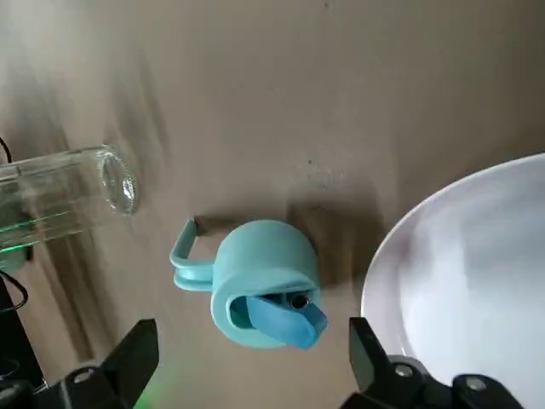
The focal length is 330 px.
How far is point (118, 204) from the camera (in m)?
0.34
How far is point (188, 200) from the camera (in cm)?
28.9
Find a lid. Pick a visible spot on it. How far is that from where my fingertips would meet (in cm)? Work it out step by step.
Where the fingertips would meet: pixel (255, 321), depth ≈ 15.6 cm
Lid: pixel (260, 280), depth ≈ 16.5 cm
Ahead = object depth − fingertip depth = 16.5 − 15.6 = 0.9 cm
Right of the fingertips ≈ 0.2 cm
Down from the fingertips ≈ -1.7 cm
Total distance = √(ahead² + right² + down²) = √(0.9² + 0.2² + (-1.7)²) = 1.9 cm
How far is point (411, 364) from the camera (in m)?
0.10
